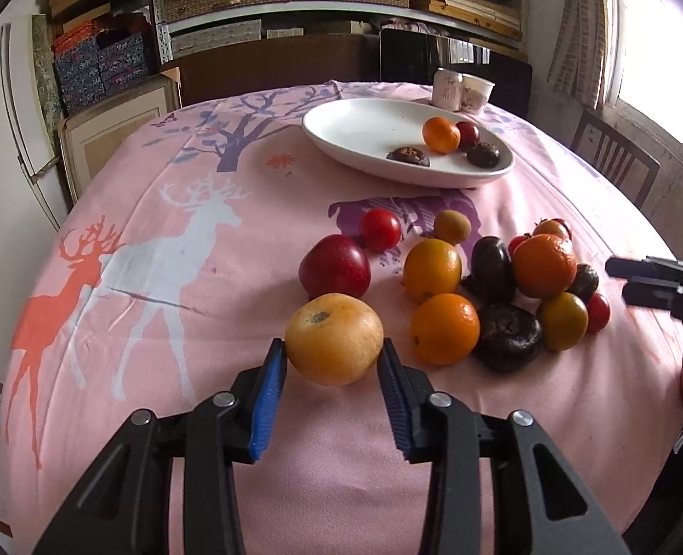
Input: The red fruit at 469,133 and the white plate at 358,126: how much farther off is the second one? Use inches. A rough figure will do. Return JSON.
Output: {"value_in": 2}
Input: Distance from camera: which is greater, the red apple at 335,266 or the yellow-orange fruit at 334,339? Return JSON.
Output: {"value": "red apple"}
Input: depth from camera for the point at 388,388
Use inches. A rough figure will do. Return JSON.
Output: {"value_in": 4}
Input: Work out whether the point at 179,440 or the point at 495,197 is the more distant one. Return JSON.
Output: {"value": "point at 495,197"}
Input: From the camera, how far is the point at 327,408? Use inches. A rough figure will do. Return JSON.
Output: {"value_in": 5}
Input: Can you tell if the point at 103,203 is more than 5.4 in away from the camera? Return JSON.
Output: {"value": true}
Input: Say the depth of the point at 461,417. Use inches. A rough figure will do. Return JSON.
Output: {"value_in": 3}
